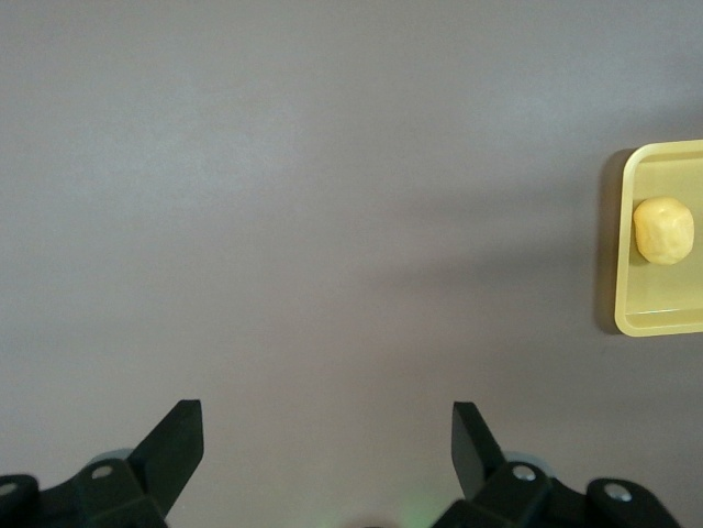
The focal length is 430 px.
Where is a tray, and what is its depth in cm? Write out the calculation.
Location: (657, 297)
Edge pixels: (659, 143), (659, 334)
Size in pixels = 334 - 143 = 191 px
True size ≈ 26.2 cm
Distance from the camera = focal length × true size / size in pixels = 430 × 26.2 / 191 = 59.0 cm
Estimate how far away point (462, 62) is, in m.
0.539
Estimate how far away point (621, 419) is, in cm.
63.1
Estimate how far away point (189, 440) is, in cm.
14.0
